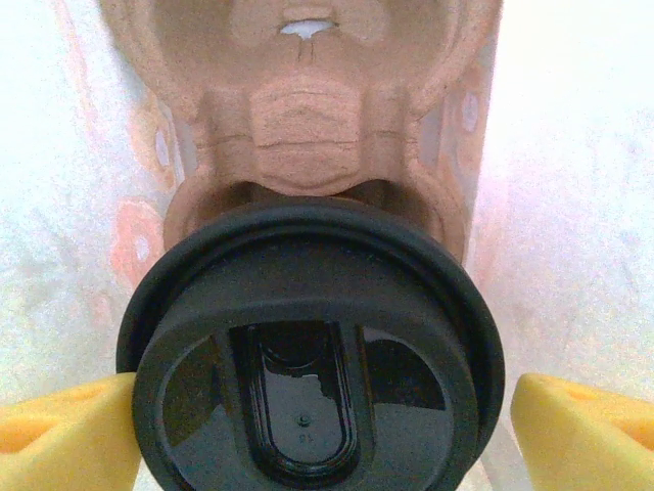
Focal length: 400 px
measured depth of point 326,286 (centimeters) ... 8
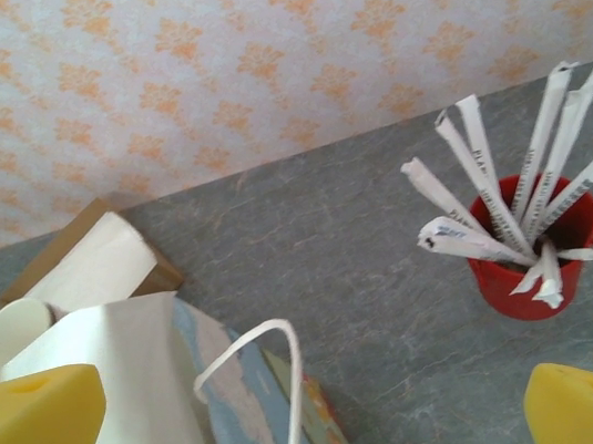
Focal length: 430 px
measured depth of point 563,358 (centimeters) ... 38
